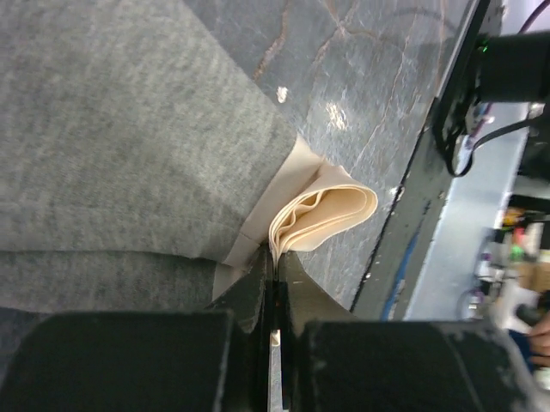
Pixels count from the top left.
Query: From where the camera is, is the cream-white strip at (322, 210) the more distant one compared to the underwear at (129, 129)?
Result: Yes.
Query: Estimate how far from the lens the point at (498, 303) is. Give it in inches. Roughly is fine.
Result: Roughly 32 in from the viewpoint.
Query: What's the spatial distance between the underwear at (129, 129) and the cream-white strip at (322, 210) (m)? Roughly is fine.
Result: About 0.08 m apart.
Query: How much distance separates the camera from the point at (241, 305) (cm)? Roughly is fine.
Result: Depth: 8 cm.
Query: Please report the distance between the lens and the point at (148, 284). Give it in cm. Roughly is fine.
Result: 11 cm.
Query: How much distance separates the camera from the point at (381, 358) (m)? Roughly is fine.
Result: Roughly 0.03 m from the viewpoint.
